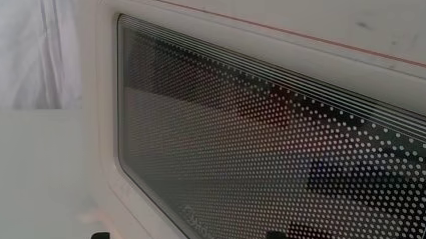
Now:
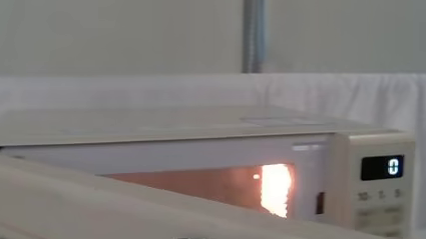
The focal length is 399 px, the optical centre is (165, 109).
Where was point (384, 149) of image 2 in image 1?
out of view
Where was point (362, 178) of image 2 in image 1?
out of view
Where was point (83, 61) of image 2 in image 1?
out of view
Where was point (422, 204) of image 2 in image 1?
out of view
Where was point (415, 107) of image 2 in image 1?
out of view
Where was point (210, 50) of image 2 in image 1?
out of view
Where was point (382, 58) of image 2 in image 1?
out of view
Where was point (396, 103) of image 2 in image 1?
out of view
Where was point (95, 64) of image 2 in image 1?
out of view
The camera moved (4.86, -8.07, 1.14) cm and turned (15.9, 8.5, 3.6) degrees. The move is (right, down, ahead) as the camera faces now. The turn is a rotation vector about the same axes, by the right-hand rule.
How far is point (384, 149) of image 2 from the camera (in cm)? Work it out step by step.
Same point in image 1: out of view, so can't triangulate
Estimated depth ≈ 38.9 cm
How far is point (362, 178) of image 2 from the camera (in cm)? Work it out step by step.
Same point in image 1: out of view, so can't triangulate
Estimated depth ≈ 38.4 cm
